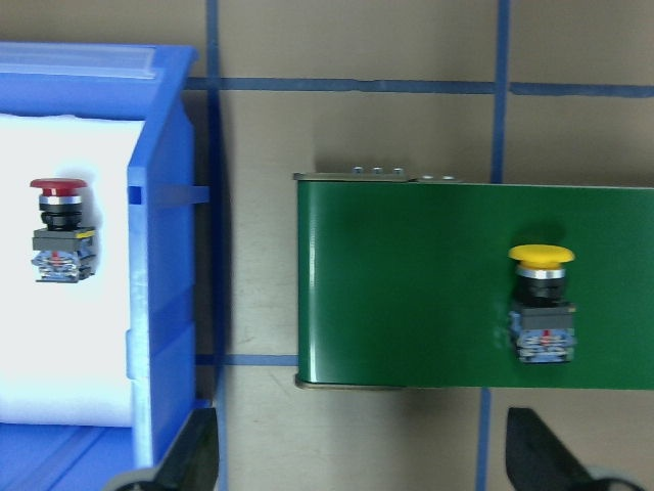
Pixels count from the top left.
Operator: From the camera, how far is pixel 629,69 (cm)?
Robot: 39
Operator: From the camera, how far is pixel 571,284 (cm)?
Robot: 35
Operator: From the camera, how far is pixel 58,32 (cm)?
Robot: 39
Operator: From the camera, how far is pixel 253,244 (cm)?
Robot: 41
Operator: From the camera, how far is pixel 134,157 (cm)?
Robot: 28
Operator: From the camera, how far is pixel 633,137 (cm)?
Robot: 40
